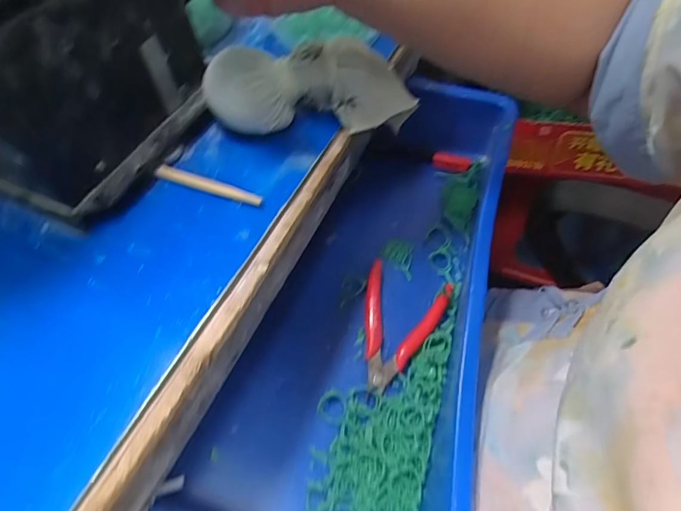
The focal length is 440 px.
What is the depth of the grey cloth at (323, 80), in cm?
31.0
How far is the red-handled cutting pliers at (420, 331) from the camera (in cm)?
38.3
